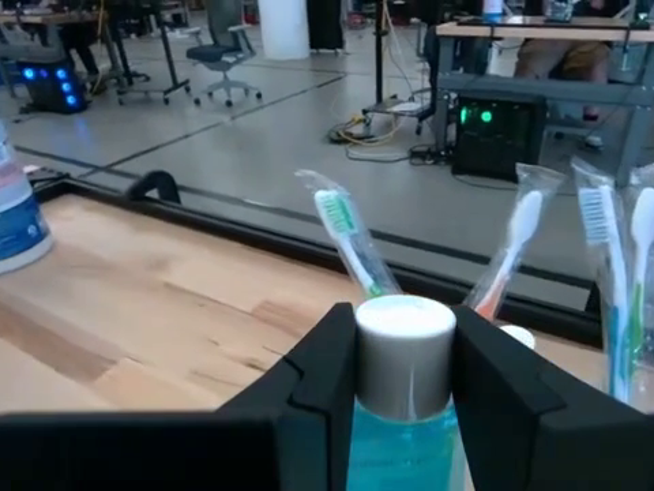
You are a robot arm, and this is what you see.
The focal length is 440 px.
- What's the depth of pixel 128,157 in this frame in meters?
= 3.42
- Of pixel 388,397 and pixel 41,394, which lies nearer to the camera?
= pixel 388,397
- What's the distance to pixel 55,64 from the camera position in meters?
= 4.37
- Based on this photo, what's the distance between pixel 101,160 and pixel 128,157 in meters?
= 0.19
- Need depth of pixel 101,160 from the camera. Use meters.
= 3.39
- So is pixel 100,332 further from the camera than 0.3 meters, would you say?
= yes
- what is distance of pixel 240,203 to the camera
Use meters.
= 2.62
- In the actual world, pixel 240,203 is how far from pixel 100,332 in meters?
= 2.25
